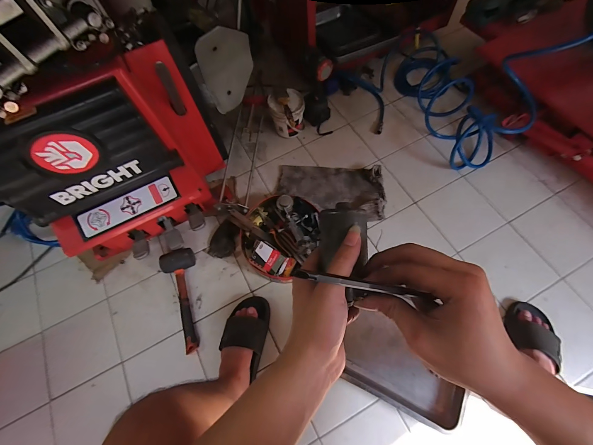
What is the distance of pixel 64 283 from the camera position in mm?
840

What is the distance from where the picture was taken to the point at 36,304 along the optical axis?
2.744 ft

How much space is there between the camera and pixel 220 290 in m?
0.815

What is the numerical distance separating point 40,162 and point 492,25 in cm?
137.3

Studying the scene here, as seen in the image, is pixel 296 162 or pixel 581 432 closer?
pixel 581 432

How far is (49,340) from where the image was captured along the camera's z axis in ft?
2.582

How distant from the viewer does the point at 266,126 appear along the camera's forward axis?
998 mm

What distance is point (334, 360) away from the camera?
0.240 metres

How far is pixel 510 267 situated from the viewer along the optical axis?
794 mm

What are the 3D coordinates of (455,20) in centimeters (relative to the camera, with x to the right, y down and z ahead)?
(65.5, -83.2, 112.6)

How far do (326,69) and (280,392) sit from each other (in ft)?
2.893

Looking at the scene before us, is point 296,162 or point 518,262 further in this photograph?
point 296,162

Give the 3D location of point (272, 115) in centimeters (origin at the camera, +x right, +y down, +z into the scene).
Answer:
(-8.4, -37.7, 96.5)

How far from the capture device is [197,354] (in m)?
0.744

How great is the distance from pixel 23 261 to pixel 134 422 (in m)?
0.905

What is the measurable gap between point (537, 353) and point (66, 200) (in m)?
1.132

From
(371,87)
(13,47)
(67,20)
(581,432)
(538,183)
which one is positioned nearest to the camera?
(581,432)

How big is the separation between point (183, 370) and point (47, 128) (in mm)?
620

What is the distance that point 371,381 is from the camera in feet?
2.336

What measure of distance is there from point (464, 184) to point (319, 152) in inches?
19.56

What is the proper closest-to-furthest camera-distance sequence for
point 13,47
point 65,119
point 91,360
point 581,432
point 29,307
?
point 581,432
point 13,47
point 65,119
point 91,360
point 29,307

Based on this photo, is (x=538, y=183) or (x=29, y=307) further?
(x=538, y=183)

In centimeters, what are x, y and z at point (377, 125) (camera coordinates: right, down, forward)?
(31.2, -37.2, 104.7)
